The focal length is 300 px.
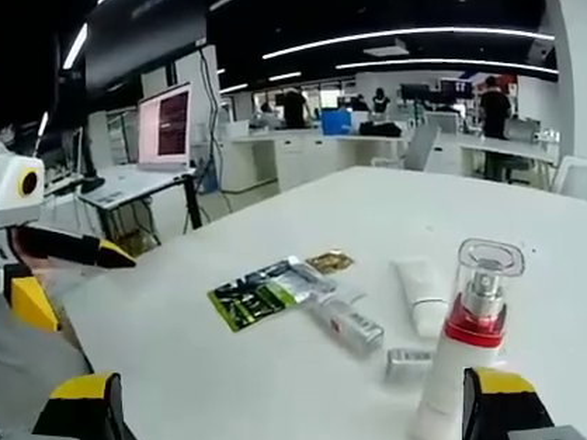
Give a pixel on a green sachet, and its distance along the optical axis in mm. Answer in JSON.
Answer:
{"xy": [254, 297], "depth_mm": 407}

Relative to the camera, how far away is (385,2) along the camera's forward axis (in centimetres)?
318.5

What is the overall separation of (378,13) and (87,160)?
4.323m

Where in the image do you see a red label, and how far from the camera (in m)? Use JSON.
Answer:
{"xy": [346, 321], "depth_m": 0.305}

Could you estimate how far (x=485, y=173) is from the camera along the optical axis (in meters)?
2.833

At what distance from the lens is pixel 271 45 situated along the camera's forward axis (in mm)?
4812

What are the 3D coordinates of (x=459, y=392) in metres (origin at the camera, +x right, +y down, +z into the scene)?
(0.107, 0.107, 0.143)

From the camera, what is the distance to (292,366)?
282 millimetres

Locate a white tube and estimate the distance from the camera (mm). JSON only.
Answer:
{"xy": [420, 293], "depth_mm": 332}

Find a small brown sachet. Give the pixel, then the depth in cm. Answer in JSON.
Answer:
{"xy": [332, 260], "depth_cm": 49.4}

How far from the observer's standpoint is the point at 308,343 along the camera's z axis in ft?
1.027

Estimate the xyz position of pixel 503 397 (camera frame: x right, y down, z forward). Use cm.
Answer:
(6.7, 5.4, 6.4)

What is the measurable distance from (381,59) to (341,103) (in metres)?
1.249

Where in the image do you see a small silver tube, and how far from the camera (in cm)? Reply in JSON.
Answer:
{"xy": [409, 360], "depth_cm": 23.4}

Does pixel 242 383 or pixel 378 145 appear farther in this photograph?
pixel 378 145

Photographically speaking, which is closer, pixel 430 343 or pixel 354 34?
pixel 430 343

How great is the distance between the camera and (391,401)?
8.76 inches

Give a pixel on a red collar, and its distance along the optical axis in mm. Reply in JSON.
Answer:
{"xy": [475, 325], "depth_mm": 134}

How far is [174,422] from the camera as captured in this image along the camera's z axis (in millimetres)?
215

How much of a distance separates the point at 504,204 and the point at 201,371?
826mm

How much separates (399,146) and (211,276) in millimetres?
2492

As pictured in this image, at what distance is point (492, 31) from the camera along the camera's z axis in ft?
10.378

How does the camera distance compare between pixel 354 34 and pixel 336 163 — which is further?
pixel 354 34
